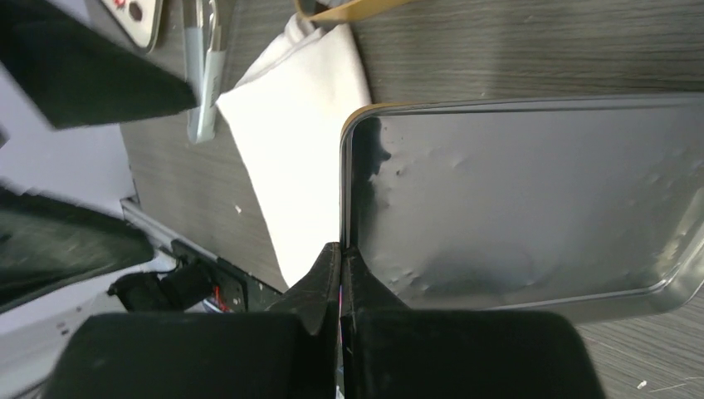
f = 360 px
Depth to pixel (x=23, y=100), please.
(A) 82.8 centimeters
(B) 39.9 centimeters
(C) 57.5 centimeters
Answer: (C) 57.5 centimeters
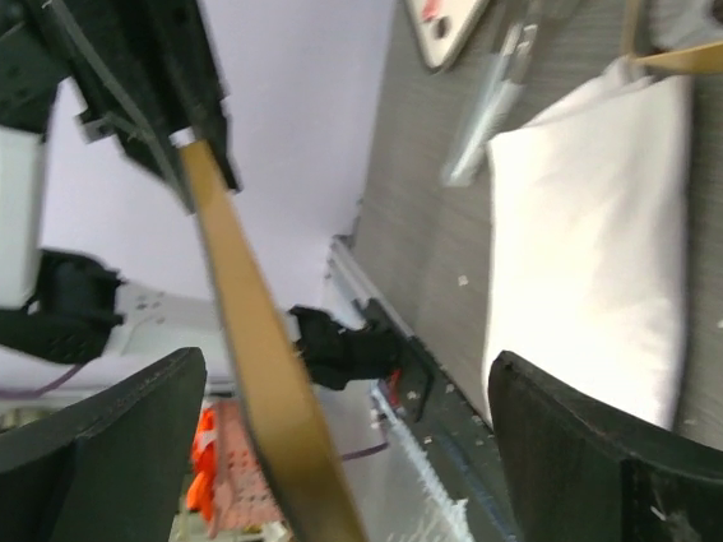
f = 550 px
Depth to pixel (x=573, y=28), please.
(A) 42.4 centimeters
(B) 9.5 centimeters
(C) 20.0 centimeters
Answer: (A) 42.4 centimeters
